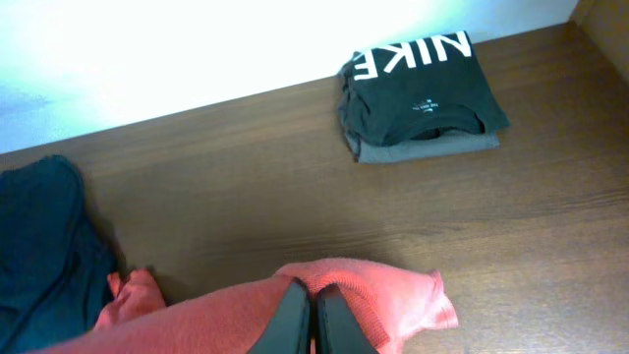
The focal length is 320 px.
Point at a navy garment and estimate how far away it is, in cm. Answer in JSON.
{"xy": [57, 262], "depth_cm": 63.9}
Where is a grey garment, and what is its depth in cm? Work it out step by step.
Location: (457, 142)
Edges: (351, 149), (499, 143)
Size in the image = sqrt((499 - 351)**2 + (149 - 143)**2) = 148 px
True size ~ 26.7 cm
Distance from the camera = focal length * true size / size in the image = 320 * 26.7 / 148 = 57.7 cm
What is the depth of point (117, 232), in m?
0.674
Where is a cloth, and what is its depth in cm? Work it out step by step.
Location: (418, 94)
Edges: (343, 99), (486, 80)
Size in the image = sqrt((486 - 343)**2 + (99 - 80)**2) = 144 px
True size ~ 28.0 cm
Distance from the camera = focal length * true size / size in the image = 320 * 28.0 / 144 = 62.2 cm
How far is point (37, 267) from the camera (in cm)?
64.3
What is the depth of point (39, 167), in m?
0.779
